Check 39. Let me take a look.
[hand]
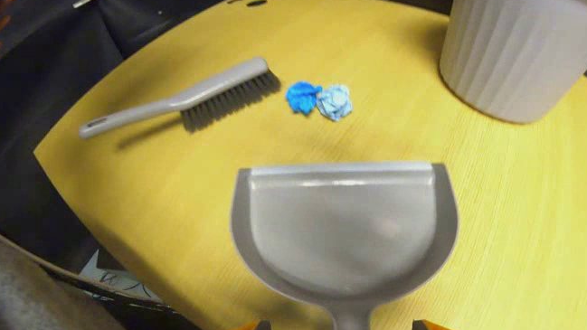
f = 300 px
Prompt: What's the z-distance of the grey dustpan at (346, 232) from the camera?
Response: roughly 25 cm

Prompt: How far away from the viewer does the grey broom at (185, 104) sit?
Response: roughly 32 cm

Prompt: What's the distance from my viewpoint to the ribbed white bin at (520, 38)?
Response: roughly 19 cm

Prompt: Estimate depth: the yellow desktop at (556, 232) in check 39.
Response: roughly 20 cm

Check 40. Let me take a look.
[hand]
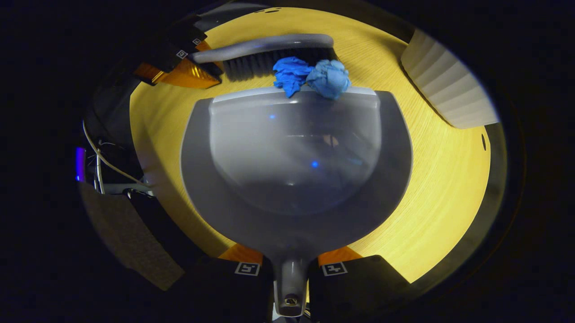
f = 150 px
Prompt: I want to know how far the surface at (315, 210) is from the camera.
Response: roughly 13 cm

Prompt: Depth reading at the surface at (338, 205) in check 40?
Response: roughly 13 cm

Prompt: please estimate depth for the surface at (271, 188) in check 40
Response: roughly 13 cm

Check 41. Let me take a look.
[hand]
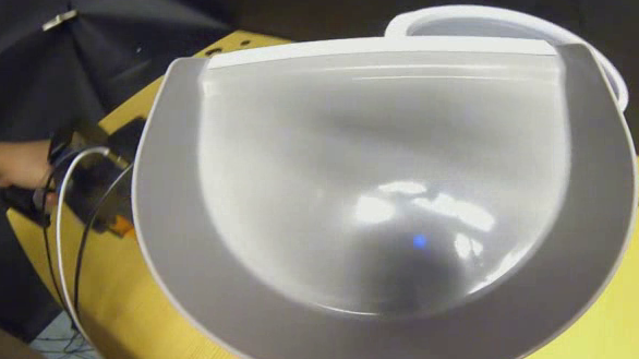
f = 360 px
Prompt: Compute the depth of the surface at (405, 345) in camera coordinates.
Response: roughly 11 cm

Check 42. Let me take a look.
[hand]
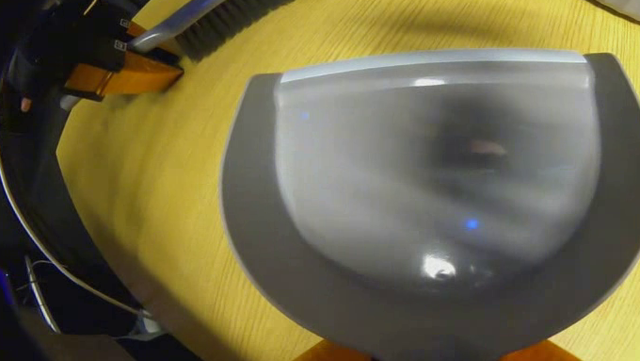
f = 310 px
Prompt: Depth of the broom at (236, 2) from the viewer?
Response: roughly 20 cm

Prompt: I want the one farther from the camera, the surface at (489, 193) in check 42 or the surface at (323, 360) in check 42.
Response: the surface at (489, 193) in check 42

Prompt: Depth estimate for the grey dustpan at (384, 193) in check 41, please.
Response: roughly 15 cm

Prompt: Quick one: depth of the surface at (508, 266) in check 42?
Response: roughly 11 cm

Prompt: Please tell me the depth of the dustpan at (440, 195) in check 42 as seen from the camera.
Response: roughly 13 cm

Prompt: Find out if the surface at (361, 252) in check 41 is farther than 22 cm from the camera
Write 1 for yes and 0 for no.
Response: 0

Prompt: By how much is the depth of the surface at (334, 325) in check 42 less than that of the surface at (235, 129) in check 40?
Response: 3 cm

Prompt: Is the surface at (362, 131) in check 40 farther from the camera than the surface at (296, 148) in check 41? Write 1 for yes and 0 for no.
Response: 0

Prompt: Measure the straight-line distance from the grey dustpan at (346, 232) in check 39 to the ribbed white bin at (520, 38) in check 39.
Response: roughly 28 cm

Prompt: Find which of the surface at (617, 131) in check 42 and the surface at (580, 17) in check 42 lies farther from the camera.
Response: the surface at (580, 17) in check 42

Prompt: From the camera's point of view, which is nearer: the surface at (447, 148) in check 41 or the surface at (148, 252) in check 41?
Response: the surface at (148, 252) in check 41

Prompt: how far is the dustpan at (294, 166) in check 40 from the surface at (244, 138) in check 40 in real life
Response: roughly 6 cm

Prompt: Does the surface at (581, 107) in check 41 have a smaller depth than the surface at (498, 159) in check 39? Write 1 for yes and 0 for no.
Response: 1

